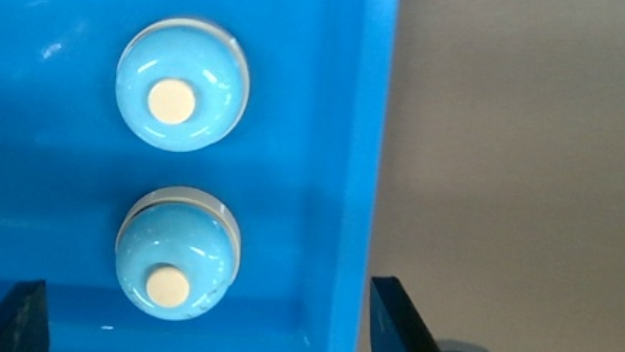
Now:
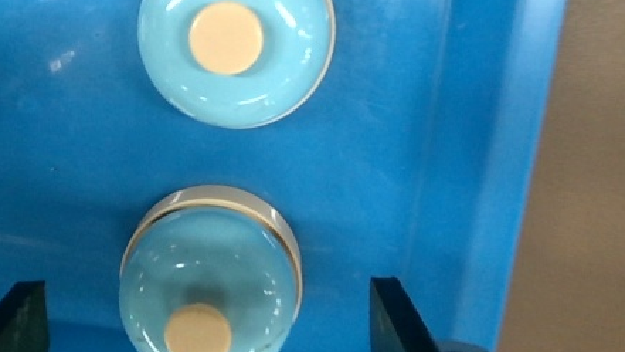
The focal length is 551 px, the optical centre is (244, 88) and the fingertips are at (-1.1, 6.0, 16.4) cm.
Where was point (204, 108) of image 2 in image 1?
[164, 142]
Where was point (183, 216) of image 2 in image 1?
[156, 210]
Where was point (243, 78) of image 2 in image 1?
[186, 123]
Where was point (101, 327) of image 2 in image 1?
[104, 287]
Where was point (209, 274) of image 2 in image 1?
[174, 247]
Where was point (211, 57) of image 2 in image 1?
[164, 113]
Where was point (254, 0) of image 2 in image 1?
[187, 74]
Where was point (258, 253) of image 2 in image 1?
[206, 232]
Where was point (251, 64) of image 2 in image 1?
[190, 115]
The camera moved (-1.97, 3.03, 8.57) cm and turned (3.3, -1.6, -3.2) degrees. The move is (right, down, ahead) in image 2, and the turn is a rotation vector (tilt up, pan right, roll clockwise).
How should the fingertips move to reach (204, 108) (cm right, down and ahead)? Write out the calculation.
In image 1: (164, 142)
Lens distortion: small
Corrected for the turn = (164, 142) rotated by (-3.3, 1.6, 3.2) degrees = (175, 170)
Disparity in y = 170 − 108 = 62 px
Pixels from centre = 170 − 88 = 82 px
Depth = (focal length × move down − pixels from centre × move ahead) / disparity = (551 × 3.03 − 82 × 8.57) / 62 = (1669.53 − 702.74) / 62 = 966.79 / 62 = 15.6 cm
Right of the camera = (x − centre x) × depth / focal length = (204 − 244) × 15.6 / 551 = -1.1 cm
Down from the camera = (y − centre y) × depth / focal length = (108 − 88) × 15.6 / 551 = 0.6 cm
From the fingertips = (right, down, depth) − fingertips = (-1.1, 0.6, 15.6) − (-1.1, 6.0, 16.4) = (0.0, -5.4, -0.8) cm
Between the fingers? no
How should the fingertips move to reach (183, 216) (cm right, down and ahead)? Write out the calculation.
In image 1: (156, 210)
Lens distortion: small
Corrected for the turn = (156, 210) rotated by (-3.3, 1.6, 3.2) degrees = (163, 238)
Disparity in y = 238 − 216 = 22 px
Pixels from centre = 238 − 88 = 150 px
Depth = (focal length × move down − pixels from centre × move ahead) / disparity = (551 × 3.03 − 150 × 8.57) / 22 = (1669.53 − 1285.5) / 22 = 384.03 / 22 = 17.5 cm
Right of the camera = (x − centre x) × depth / focal length = (183 − 244) × 17.5 / 551 = -1.9 cm
Down from the camera = (y − centre y) × depth / focal length = (216 − 88) × 17.5 / 551 = 4.1 cm
From the fingertips = (right, down, depth) − fingertips = (-1.9, 4.1, 17.5) − (-1.1, 6.0, 16.4) = (-0.8, -1.9, 1.1) cm
Between the fingers? no
